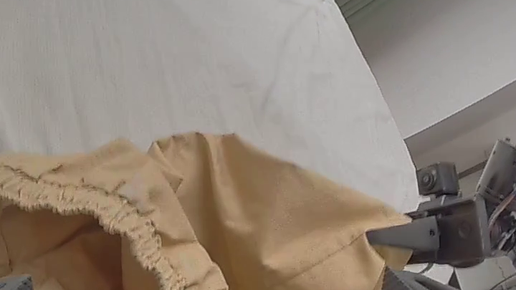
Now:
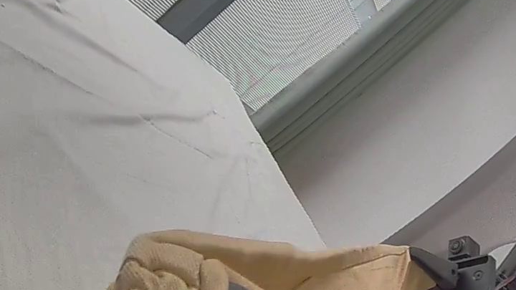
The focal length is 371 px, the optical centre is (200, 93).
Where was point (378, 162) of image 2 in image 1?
[450, 38]
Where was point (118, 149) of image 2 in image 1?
out of view
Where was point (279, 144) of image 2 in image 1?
[353, 8]
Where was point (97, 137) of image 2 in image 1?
out of view
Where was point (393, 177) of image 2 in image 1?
[464, 55]
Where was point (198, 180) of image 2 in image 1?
[270, 17]
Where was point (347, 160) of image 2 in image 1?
[419, 34]
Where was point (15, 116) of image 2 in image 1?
out of view
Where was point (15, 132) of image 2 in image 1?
out of view
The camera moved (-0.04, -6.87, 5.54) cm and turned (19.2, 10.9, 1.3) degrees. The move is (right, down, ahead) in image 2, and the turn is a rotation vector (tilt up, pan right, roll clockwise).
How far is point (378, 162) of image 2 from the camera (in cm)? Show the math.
Same point in image 1: (450, 38)
Lens distortion: too large to triangulate
Estimated depth ≈ 191.0 cm
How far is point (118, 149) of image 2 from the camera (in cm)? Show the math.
Same point in image 1: out of view, so can't triangulate
Estimated depth ≈ 54.4 cm
